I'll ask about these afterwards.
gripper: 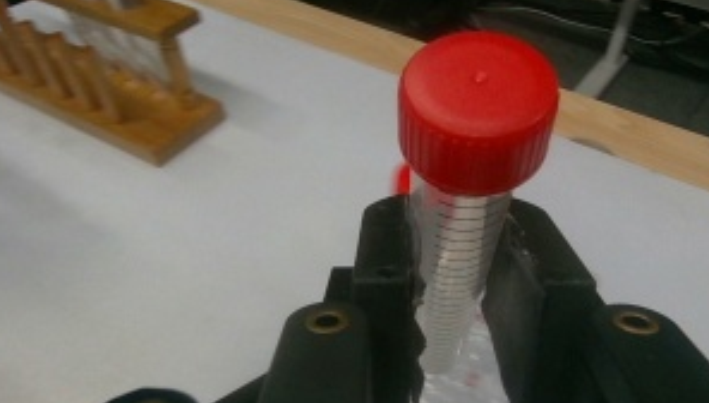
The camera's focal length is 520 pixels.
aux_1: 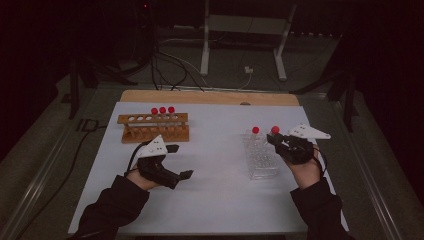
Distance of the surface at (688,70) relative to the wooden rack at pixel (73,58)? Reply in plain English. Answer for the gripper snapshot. Best guess: 1798 millimeters.
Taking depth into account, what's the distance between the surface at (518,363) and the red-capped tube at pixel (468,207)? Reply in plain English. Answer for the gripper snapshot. Estimated: 28 millimeters.
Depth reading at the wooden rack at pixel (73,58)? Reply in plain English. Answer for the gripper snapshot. Close to 364 millimeters.
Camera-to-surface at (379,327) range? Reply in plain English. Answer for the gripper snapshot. That's 75 millimeters.
